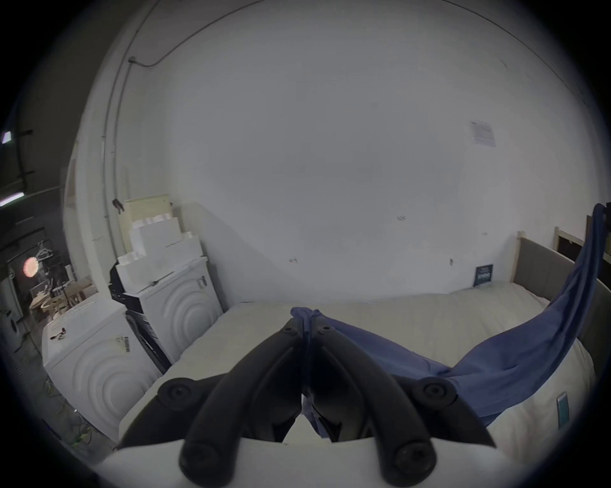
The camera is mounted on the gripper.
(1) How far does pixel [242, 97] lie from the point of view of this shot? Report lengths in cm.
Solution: About 87.9 centimetres.
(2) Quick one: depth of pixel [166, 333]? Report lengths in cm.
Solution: Somewhere near 70.0 centimetres.
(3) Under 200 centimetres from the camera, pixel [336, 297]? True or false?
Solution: true
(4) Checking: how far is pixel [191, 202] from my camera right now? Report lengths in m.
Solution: The depth is 1.174 metres.
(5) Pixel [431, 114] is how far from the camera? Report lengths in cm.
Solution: Roughly 67.3 centimetres.
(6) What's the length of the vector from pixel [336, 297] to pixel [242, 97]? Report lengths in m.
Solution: approx 1.448 metres
